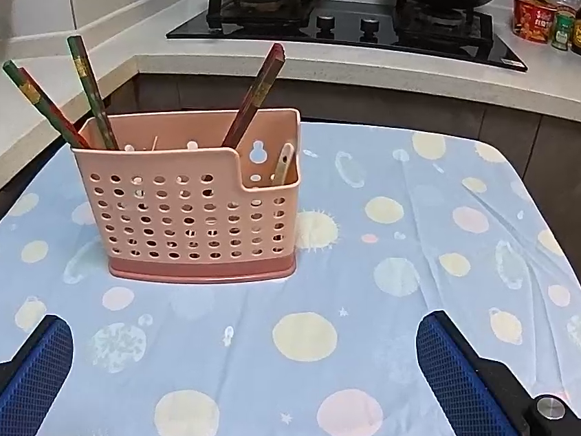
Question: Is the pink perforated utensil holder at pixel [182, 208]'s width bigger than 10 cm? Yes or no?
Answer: yes

